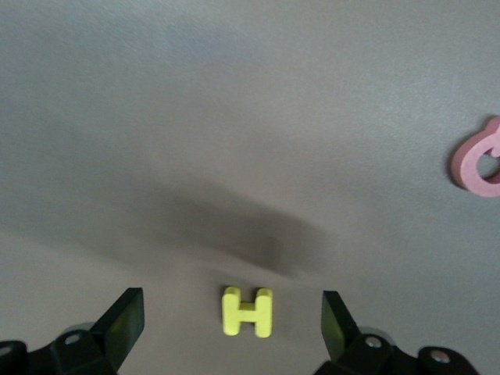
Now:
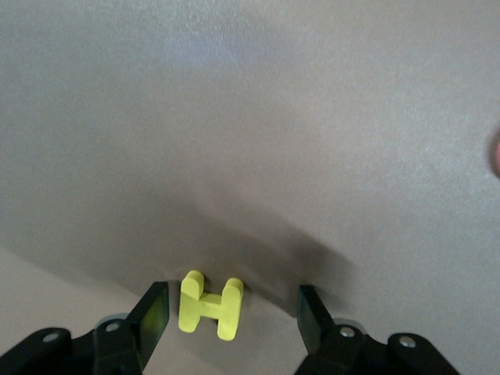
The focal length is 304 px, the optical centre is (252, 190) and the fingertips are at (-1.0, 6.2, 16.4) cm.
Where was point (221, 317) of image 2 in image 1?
[257, 320]
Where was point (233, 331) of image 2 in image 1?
[268, 330]
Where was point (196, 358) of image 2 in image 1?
[241, 355]
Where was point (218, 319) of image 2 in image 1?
[255, 322]
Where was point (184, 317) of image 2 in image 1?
[228, 324]
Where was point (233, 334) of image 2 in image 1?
[269, 332]
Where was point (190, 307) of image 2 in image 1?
[232, 316]
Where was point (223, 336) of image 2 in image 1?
[261, 334]
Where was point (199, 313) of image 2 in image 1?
[239, 319]
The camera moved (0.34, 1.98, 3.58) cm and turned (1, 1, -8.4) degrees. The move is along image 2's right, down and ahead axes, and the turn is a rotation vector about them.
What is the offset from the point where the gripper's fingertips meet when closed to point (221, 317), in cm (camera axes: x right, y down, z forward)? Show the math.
Match in image 1: (257, 320)
Lens distortion: small, but the shift is too small to rely on once the turn is undone
Depth ~ 14.3 cm
Right of the camera = (x - centre x) * depth / focal length = (221 - 252) * 14.3 / 304 = -1.5 cm
Down from the camera = (y - centre y) * depth / focal length = (317 - 190) * 14.3 / 304 = 6.0 cm
Offset = (right, down, depth) - fingertips = (-1.5, 6.0, 14.3) - (-1.0, 6.2, 16.4) = (-0.5, -0.2, -2.1) cm
Would the fingertips close on that exact spot? yes
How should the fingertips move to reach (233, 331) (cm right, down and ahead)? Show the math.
Match in image 1: (268, 330)
Lens distortion: small
With the camera's turn undone = (268, 330) rotated by (-1, -1, 8.4) degrees = (242, 337)
Parallax in x = 242 - 233 = 9 px, too small to triangulate
Depth ~ 14.4 cm
Right of the camera = (x - centre x) * depth / focal length = (233 - 252) * 14.4 / 304 = -0.9 cm
Down from the camera = (y - centre y) * depth / focal length = (331 - 190) * 14.4 / 304 = 6.7 cm
Offset = (right, down, depth) - fingertips = (-0.9, 6.7, 14.4) - (-1.0, 6.2, 16.4) = (0.1, 0.5, -2.0) cm
Would the fingertips close on that exact spot? yes
